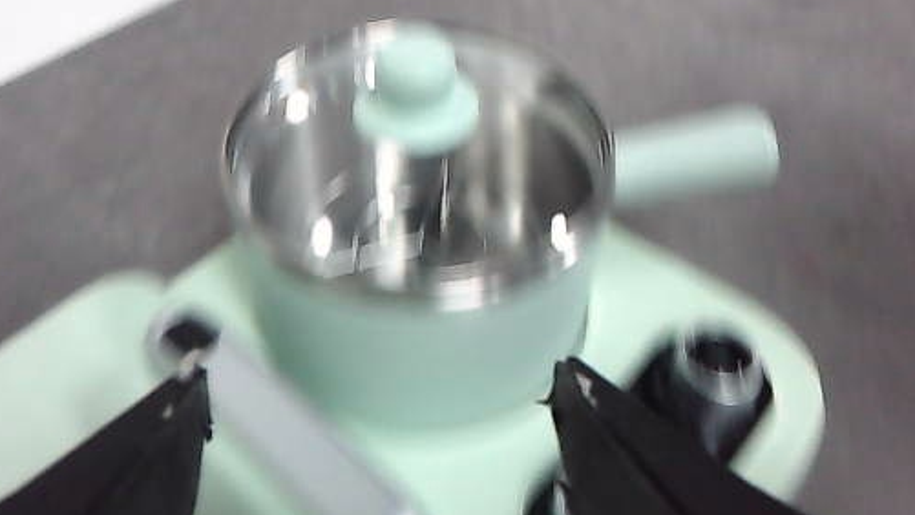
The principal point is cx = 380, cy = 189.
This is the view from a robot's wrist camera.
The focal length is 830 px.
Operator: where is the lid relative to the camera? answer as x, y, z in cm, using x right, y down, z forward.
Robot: 0.8, -2.1, 31.3
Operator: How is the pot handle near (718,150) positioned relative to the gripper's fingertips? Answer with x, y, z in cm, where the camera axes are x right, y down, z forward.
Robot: 14.7, -4.6, 24.1
